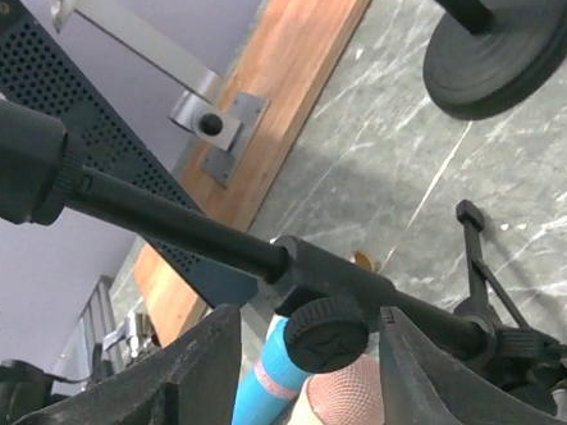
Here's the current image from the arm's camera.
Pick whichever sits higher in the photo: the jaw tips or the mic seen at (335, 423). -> the jaw tips
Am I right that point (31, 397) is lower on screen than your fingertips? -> yes
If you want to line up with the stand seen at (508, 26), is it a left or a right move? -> right
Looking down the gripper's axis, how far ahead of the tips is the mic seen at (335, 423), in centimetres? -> 3.4
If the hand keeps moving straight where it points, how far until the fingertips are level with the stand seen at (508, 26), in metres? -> 0.226
